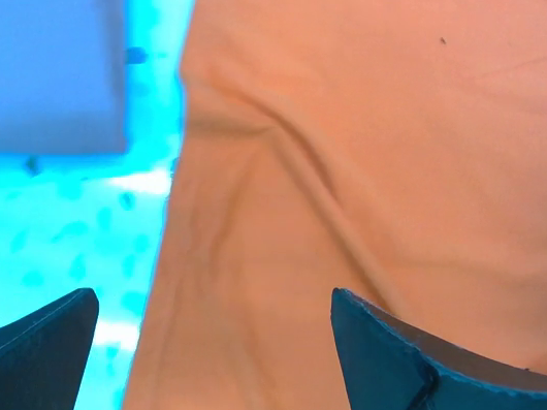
> Along the gripper's forward direction, how far do the fingertips have left to the cloth at (371, 150)? No need to be exact.
13 centimetres
> What is the lateral distance, with direction, from the gripper tips to the cloth at (371, 150)? No need to be exact.
Right by 10 centimetres
